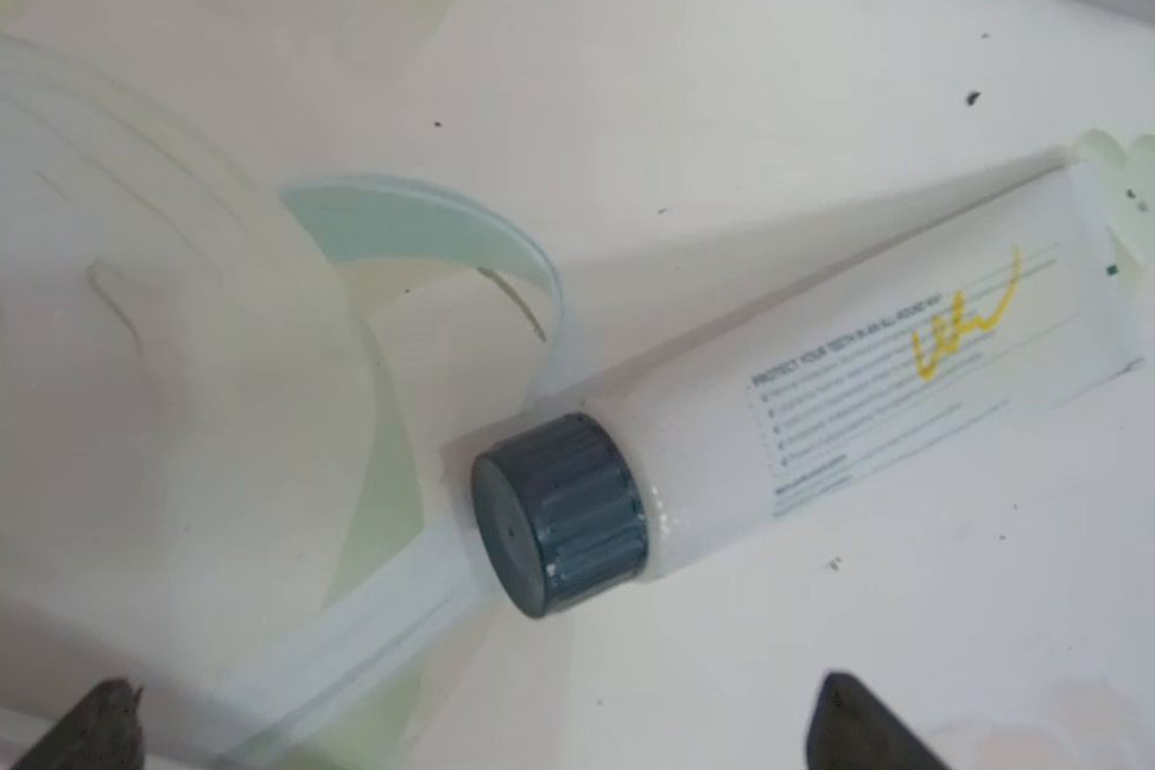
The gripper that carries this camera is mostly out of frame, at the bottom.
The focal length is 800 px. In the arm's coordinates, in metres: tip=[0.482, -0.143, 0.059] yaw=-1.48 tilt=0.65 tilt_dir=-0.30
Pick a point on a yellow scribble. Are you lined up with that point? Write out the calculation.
Yellow scribble: at (949, 325)
Going straight down, the gripper lands at: (416, 616)
Error right in the picture ≈ 0.108 m
Error up in the picture ≈ 0.049 m
Picture right, in the arm's axes = (cos(yaw), sin(yaw)) = (cos(-1.48), sin(-1.48)) = (0.091, -0.996)
Picture up, in the arm's axes = (-sin(yaw), cos(yaw)) = (0.996, 0.091)
Move = error right · picture right + error up · picture up = 0.108 · (0.091, -0.996) + 0.049 · (0.996, 0.091) = (0.059, -0.103) m
Goal = tip + move = (0.482, -0.143) + (0.059, -0.103) = (0.541, -0.246) m
Distance to move = √(0.059² + (-0.103)²) = 0.119 m
Lined up (within 0.02 m)? 0.119 ≥ 0.02, so no
